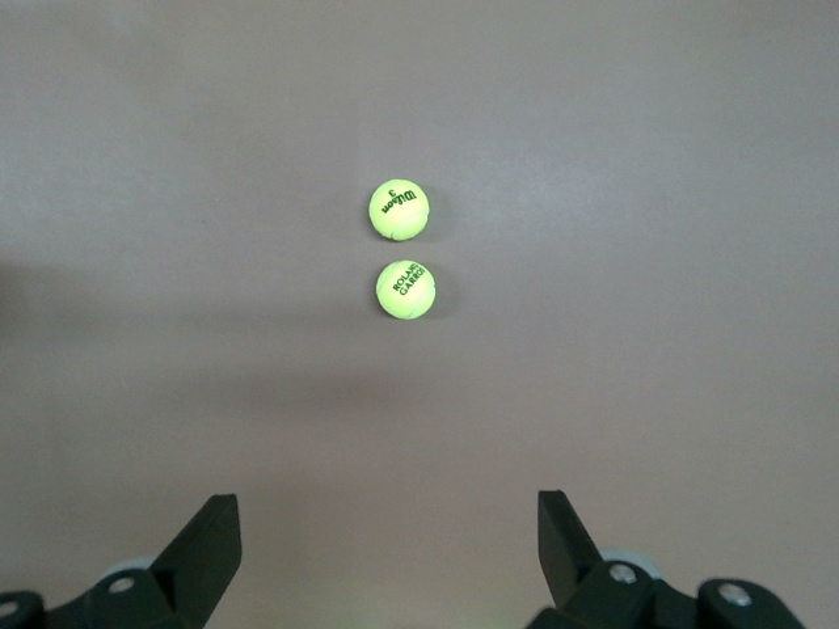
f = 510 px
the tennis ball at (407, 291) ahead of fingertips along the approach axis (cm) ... 41.3
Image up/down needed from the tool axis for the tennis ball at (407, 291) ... up
